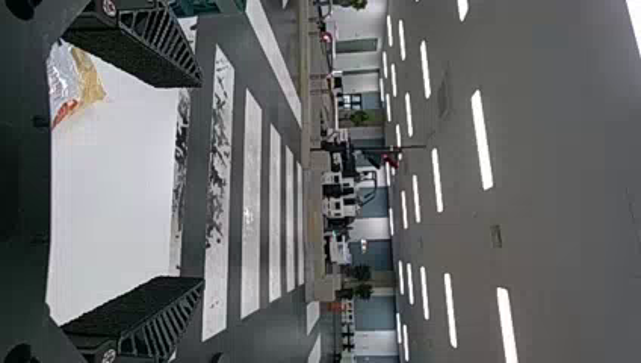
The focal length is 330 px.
more remote of the point at (283, 304) and the point at (218, 62): The point at (283, 304)
the point at (418, 336) camera range: 9.12 meters
the point at (554, 129) depth (from camera): 2.66 meters
3D dist the point at (554, 129) to the point at (218, 62): 2.80 meters
the point at (584, 168) range from camera: 2.33 meters
the point at (315, 53) camera range: 8.22 meters
true distance the point at (584, 168) to the point at (418, 336): 8.15 meters
the point at (298, 301) to the point at (315, 53) straight line: 5.88 meters
